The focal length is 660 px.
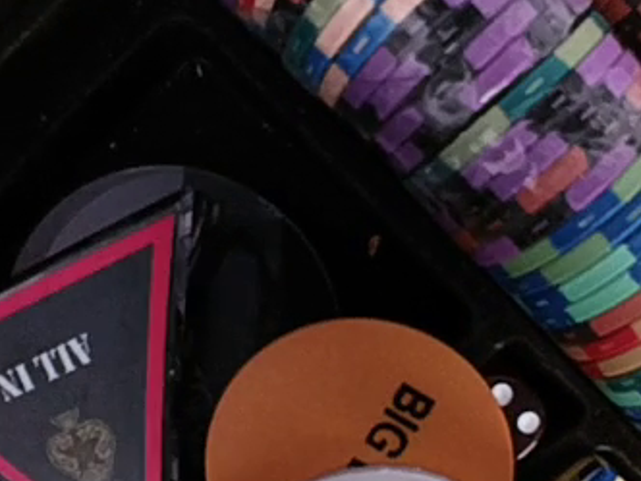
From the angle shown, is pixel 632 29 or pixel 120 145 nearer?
pixel 632 29

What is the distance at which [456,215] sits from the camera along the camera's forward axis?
8.8 centimetres

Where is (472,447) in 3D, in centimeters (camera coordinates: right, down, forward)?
(2.2, 3.1, 9.2)

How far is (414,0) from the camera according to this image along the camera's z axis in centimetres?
7.6

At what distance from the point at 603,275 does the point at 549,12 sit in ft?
0.11

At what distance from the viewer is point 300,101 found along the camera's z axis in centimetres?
9.7

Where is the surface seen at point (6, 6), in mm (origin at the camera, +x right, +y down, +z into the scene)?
(-46, -33, 84)

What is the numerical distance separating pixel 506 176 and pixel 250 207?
4.5 cm

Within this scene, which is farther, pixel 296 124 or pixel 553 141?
pixel 296 124

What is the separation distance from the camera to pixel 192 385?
0.339 ft

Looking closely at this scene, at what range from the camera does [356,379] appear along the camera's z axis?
0.310 feet

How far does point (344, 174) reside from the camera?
0.321 feet

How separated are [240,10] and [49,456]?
2.96 inches

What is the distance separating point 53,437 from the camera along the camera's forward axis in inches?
3.80

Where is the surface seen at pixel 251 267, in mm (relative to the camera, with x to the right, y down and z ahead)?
(-11, 4, 107)

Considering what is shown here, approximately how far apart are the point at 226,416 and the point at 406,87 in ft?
0.18

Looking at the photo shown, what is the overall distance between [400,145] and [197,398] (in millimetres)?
52

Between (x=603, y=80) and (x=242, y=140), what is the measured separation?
64mm

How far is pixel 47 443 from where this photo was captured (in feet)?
0.32

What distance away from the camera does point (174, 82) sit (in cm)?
11.6
